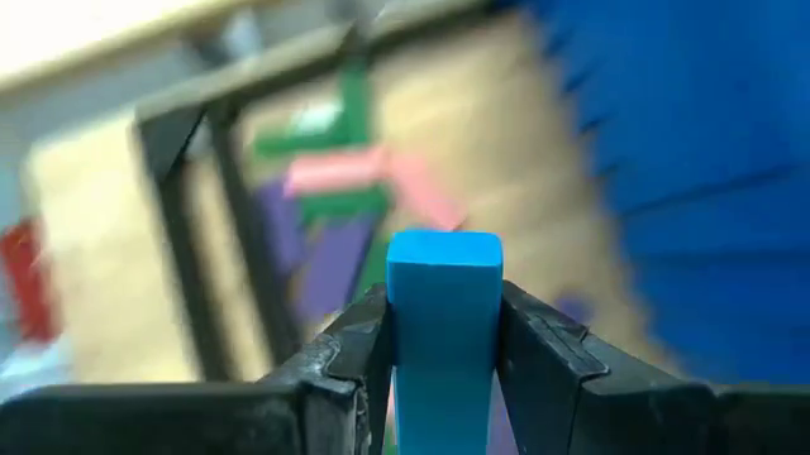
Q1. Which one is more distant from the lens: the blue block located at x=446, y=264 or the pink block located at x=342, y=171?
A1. pink block

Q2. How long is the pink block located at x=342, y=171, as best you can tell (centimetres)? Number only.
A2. 8.0

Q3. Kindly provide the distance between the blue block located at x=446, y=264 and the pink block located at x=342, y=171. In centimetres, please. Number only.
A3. 25.8

